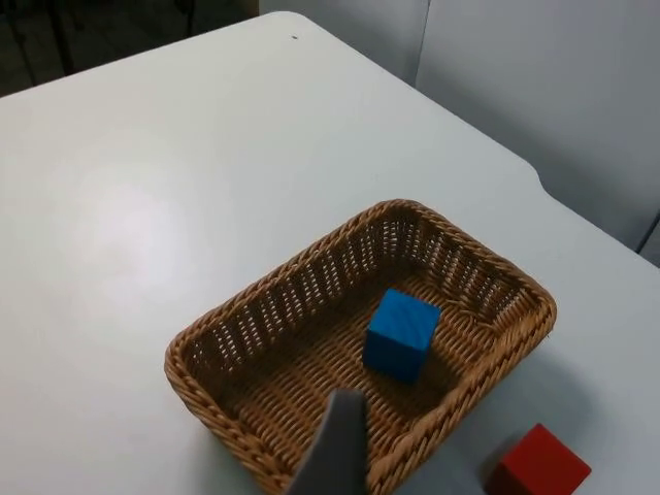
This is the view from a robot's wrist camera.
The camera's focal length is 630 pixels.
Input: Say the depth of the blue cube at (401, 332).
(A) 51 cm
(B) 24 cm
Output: A
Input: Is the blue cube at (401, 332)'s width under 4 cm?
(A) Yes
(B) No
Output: B
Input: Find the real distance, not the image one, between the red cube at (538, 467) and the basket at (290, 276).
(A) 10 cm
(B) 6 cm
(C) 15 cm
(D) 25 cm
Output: D
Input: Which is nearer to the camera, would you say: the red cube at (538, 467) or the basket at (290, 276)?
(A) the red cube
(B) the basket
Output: A
